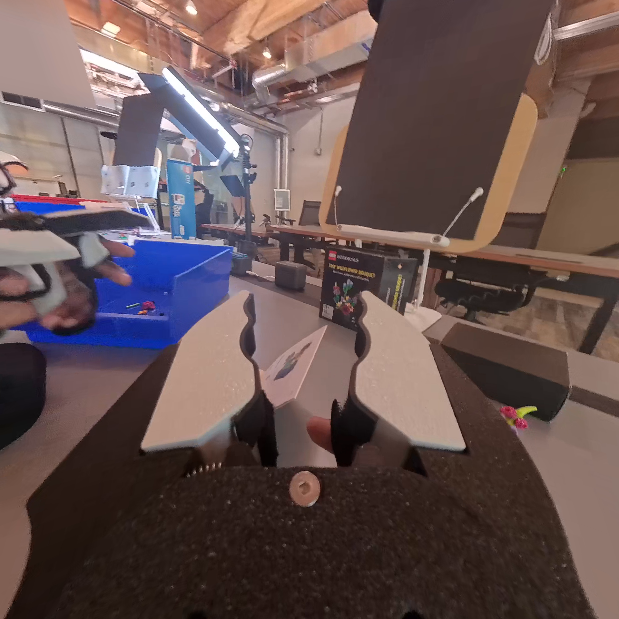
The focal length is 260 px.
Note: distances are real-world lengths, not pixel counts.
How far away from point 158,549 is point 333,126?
20.069ft

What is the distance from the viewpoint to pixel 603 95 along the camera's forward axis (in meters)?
4.20

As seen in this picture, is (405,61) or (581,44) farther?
(581,44)

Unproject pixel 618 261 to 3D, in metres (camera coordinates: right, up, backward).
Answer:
(1.754, 0.270, -1.474)

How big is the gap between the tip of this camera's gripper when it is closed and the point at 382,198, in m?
0.42

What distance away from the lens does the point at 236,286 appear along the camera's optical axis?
2.128ft

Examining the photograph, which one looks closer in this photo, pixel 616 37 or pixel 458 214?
pixel 458 214

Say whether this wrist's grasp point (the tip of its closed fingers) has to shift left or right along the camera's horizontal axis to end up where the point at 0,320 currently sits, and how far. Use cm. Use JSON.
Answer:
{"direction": "left", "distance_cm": 22.8}

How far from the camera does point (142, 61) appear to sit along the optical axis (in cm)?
370.3

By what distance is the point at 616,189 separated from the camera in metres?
4.12

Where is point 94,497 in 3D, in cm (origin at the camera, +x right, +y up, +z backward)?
(-4.3, -3.7, -5.2)

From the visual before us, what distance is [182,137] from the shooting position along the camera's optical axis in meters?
2.87

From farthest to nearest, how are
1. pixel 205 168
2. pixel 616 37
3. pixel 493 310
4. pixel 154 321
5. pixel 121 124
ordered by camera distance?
pixel 616 37
pixel 493 310
pixel 121 124
pixel 205 168
pixel 154 321

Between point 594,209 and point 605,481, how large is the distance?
631.3cm

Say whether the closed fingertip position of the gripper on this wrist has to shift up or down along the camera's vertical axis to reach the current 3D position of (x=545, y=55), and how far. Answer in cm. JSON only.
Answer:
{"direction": "up", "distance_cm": 286.7}

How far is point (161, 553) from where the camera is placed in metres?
0.04

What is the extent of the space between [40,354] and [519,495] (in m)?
0.43

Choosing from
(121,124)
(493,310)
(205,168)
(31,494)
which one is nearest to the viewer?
(31,494)

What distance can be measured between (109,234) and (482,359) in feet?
4.31

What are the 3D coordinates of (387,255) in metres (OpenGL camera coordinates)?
(0.121, 0.084, -0.404)

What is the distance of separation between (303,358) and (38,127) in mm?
7577

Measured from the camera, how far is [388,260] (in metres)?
0.39

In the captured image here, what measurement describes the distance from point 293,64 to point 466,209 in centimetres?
427.3

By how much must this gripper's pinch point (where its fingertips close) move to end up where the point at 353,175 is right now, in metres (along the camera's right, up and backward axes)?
(0.091, 0.262, -0.380)

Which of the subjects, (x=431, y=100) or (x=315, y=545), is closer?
(x=315, y=545)

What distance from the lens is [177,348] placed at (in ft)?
0.29

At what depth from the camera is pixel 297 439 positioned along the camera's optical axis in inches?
8.94
